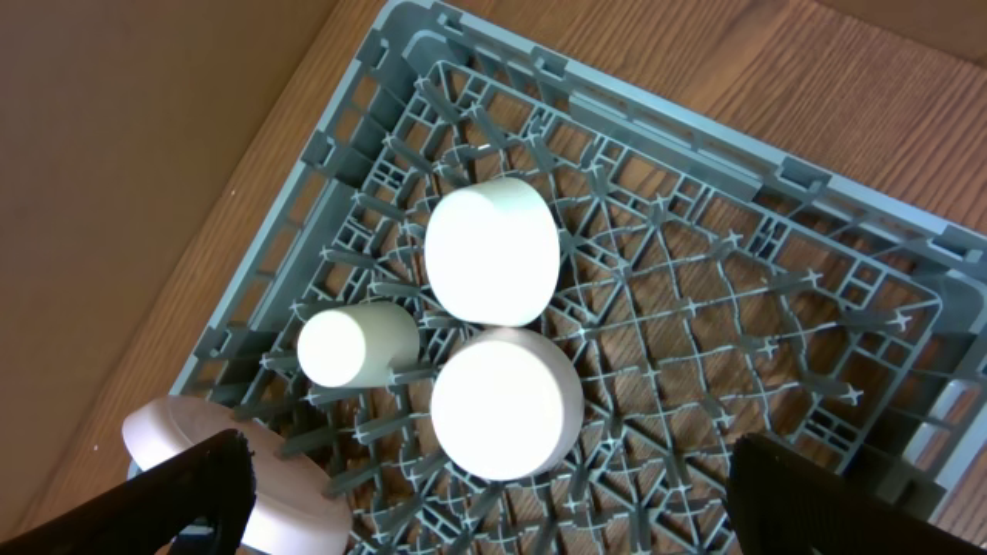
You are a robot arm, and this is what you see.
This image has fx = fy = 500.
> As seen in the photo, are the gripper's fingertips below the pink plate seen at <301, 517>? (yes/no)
No
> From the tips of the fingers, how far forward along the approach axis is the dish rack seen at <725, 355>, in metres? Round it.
0.26 m
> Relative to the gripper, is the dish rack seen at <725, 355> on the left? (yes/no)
No
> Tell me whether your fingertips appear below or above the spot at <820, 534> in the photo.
Above
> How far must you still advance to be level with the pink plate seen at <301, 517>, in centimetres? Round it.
16 cm
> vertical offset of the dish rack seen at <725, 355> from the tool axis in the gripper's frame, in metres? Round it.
Down 0.15 m
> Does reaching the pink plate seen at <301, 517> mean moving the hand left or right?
Left
